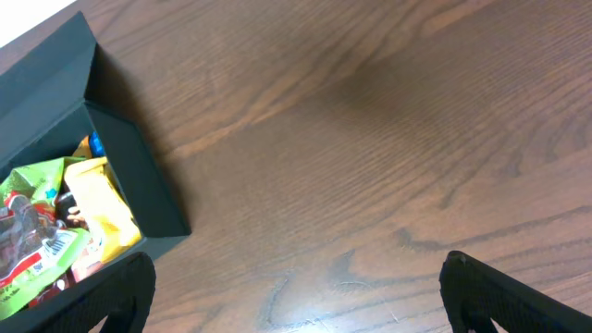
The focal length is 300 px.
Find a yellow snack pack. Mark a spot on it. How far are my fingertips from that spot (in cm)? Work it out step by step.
Where the fingertips would meet: pixel (292, 275), depth: about 9.5 cm
Yellow snack pack: pixel (114, 230), depth: about 30.7 cm
Ahead = object depth - fingertip depth = 30.7 - 9.5 = 21.2 cm
Right of the fingertips: about -18.4 cm
Down from the fingertips: about 3.3 cm
Straight-line distance = sqrt(ahead^2 + right^2 + down^2) = sqrt(21.2^2 + (-18.4)^2 + 3.3^2) = 28.3 cm
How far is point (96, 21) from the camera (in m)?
0.468
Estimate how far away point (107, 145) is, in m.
0.328
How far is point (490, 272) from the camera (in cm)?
7.7
